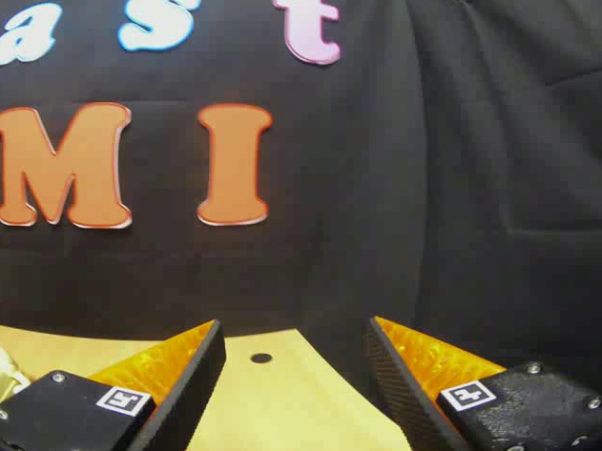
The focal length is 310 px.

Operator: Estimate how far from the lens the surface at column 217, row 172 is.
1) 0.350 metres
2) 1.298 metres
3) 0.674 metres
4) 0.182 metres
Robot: 3
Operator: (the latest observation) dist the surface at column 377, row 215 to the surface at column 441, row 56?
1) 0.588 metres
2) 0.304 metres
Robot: 1
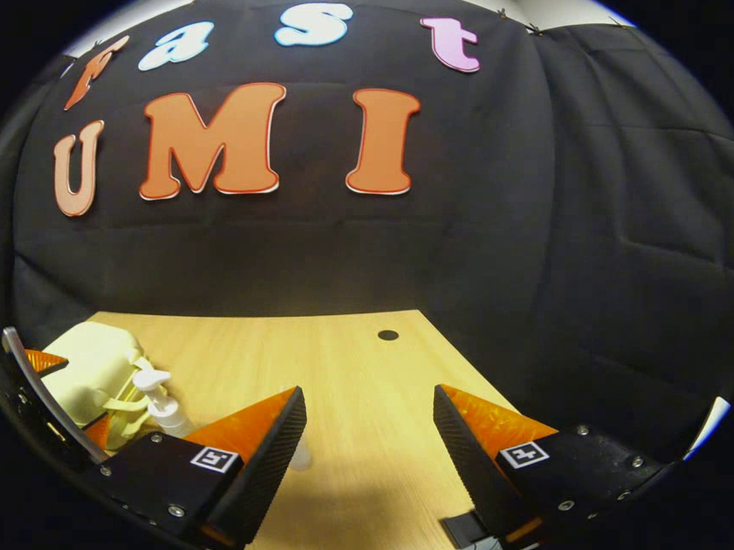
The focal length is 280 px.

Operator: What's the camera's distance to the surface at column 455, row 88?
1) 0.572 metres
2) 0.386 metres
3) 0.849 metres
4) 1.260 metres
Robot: 1
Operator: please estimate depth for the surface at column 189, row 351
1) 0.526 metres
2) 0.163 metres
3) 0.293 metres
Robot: 1
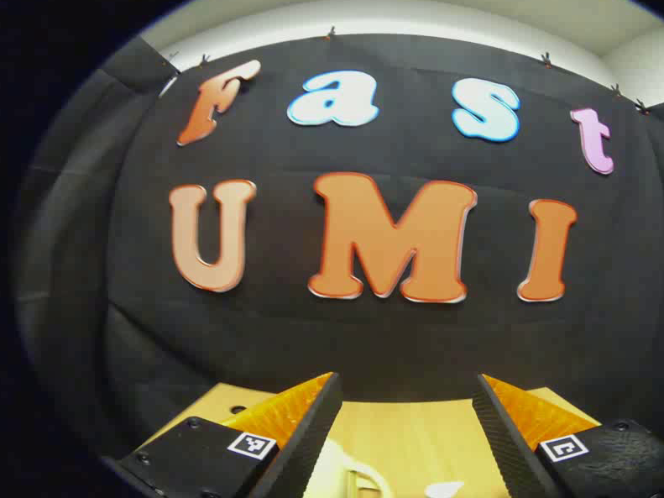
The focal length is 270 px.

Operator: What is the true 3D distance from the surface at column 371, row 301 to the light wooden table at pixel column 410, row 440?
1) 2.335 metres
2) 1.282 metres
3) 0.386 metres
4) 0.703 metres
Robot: 3
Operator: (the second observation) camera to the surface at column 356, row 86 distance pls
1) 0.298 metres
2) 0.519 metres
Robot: 2
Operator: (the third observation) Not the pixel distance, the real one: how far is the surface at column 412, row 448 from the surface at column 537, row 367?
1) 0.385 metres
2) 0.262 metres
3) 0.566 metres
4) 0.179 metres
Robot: 1
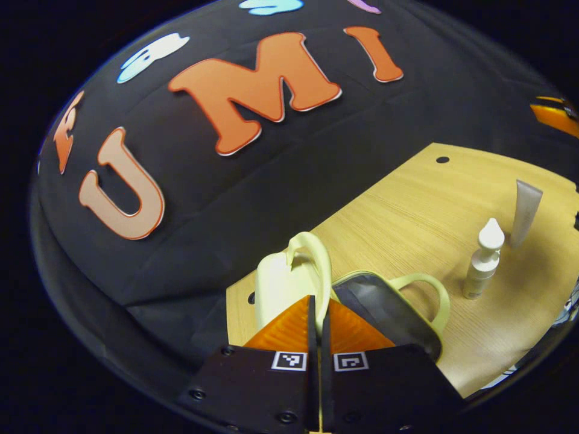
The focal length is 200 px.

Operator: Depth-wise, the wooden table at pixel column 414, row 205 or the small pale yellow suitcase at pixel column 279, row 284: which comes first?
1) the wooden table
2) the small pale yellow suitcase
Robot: 2
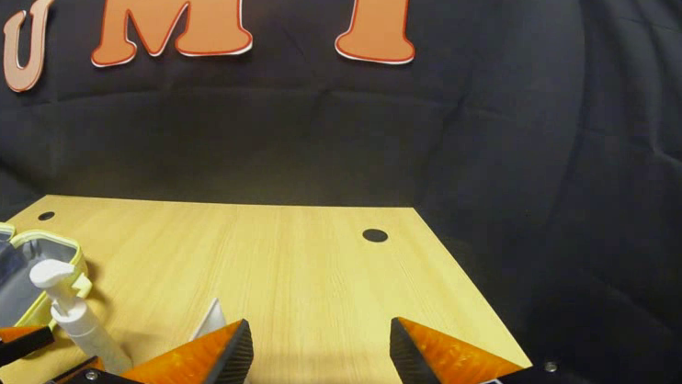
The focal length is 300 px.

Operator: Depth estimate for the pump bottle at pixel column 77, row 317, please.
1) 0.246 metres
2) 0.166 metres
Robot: 2
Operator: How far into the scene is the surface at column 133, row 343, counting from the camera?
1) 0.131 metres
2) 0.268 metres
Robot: 2
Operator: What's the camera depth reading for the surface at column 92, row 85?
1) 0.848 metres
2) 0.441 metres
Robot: 2
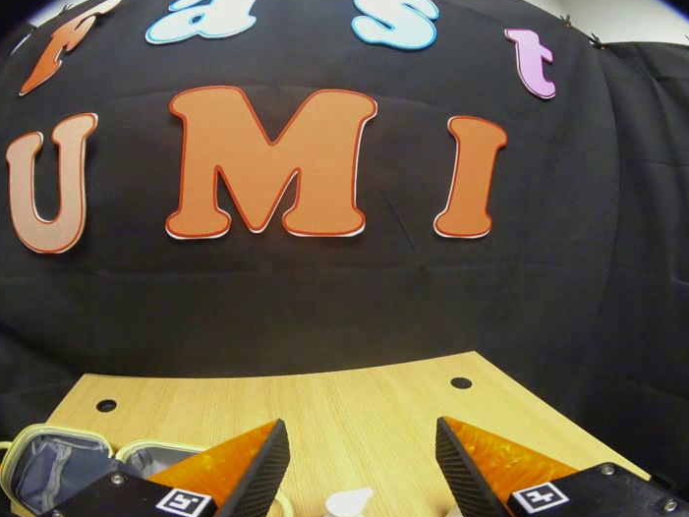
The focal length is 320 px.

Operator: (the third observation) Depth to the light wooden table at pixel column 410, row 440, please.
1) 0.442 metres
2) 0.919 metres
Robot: 1
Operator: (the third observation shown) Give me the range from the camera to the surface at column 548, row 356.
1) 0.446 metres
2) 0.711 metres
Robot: 1
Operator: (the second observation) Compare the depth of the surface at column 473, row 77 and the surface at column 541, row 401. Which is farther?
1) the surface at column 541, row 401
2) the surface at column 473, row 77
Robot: 1
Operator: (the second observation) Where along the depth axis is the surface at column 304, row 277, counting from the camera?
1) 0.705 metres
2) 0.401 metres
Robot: 1
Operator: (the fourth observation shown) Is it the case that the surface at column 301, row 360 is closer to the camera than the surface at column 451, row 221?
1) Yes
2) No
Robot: 1
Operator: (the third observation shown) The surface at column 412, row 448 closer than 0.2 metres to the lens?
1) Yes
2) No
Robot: 2
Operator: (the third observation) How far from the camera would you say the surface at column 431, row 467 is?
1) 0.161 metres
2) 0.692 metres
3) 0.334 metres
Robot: 3
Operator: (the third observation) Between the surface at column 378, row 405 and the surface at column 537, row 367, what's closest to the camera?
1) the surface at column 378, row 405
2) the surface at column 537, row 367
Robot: 2
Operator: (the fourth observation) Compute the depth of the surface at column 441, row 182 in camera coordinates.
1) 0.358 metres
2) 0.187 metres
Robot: 1
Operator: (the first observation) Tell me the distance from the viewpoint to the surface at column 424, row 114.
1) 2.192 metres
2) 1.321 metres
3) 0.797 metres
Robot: 3
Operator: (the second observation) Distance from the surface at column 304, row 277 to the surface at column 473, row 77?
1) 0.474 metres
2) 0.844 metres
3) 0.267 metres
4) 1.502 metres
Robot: 2
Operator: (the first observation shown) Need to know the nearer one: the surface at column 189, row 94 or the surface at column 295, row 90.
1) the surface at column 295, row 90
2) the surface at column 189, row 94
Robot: 2
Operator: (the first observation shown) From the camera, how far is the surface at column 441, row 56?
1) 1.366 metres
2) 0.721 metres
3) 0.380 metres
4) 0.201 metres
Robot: 2
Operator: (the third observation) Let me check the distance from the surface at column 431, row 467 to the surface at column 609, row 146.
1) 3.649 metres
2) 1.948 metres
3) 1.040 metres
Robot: 3
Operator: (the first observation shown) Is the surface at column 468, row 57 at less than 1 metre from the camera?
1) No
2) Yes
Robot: 2
